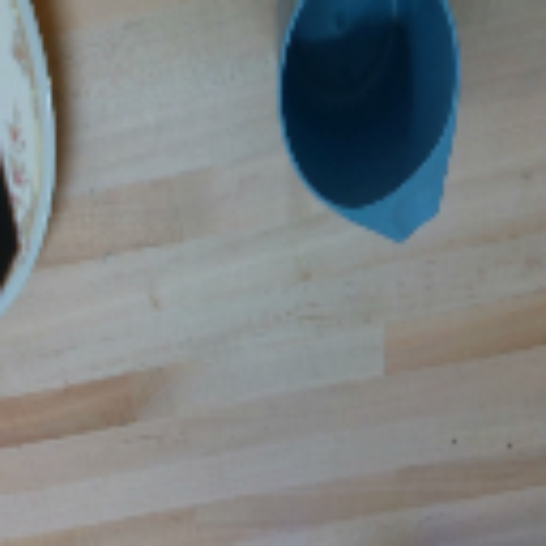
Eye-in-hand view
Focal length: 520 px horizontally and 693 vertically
Find which of the spot at pixel column 479, row 454 and the spot at pixel column 236, row 61 lies farther from the camera. Answer in JSON.
Answer: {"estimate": "spot at pixel column 479, row 454"}
depth of the spot at pixel column 249, row 95
Use millimetres. Answer in JSON.
Answer: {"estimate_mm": 326}
In terms of distance from the camera, by what margin does the spot at pixel column 40, row 326 exceed the spot at pixel column 475, row 117 (millimetres)? Answer in JSON.
Answer: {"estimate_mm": 55}
From the camera's point of view, how much farther is the spot at pixel column 40, row 522 than the spot at pixel column 100, row 330 (millimetres)? Answer in JSON.
Answer: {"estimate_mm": 70}
